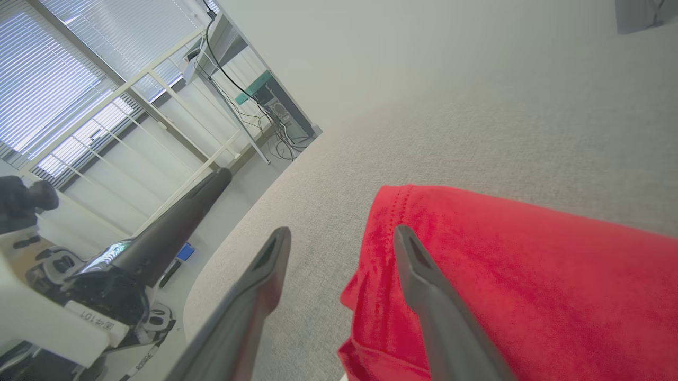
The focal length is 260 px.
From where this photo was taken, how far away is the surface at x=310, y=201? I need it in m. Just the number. 0.358
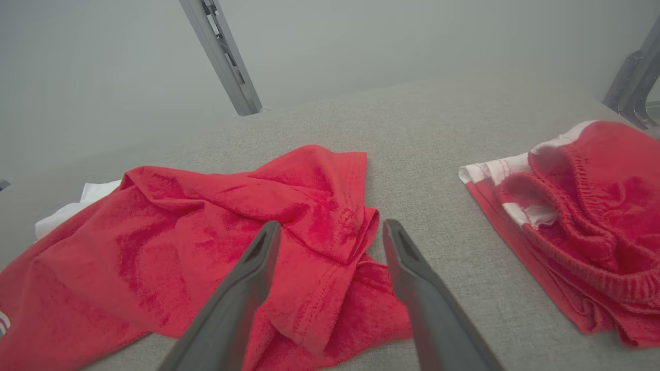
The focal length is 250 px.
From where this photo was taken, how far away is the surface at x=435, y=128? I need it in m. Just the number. 0.289
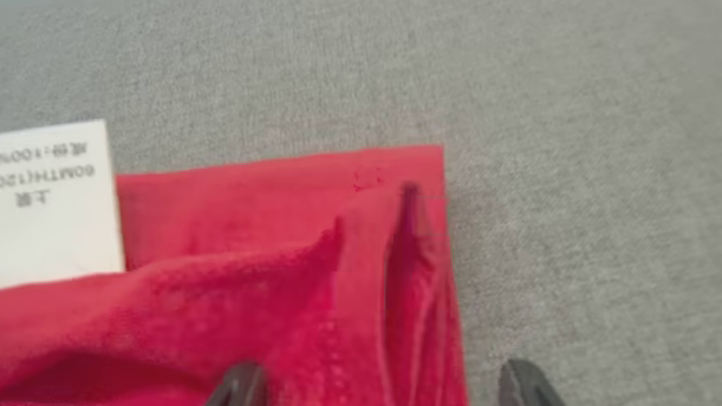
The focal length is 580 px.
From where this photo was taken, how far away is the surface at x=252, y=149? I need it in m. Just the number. 0.157
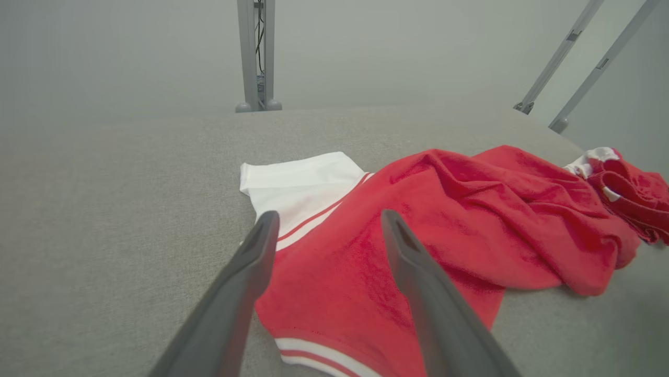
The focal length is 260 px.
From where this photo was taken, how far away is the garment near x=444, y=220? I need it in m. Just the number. 0.206
